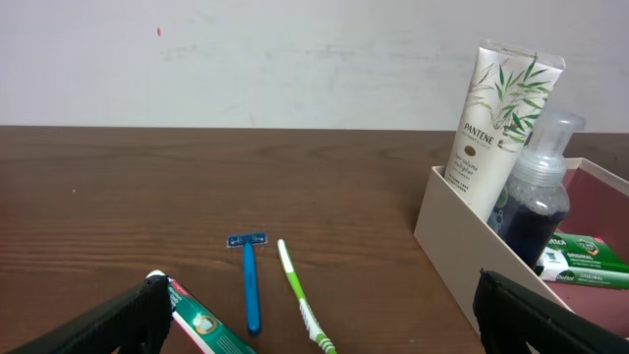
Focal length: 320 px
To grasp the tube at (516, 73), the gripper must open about 0.056 m.
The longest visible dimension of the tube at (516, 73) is 0.124 m.
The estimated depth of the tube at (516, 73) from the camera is 0.236 m.
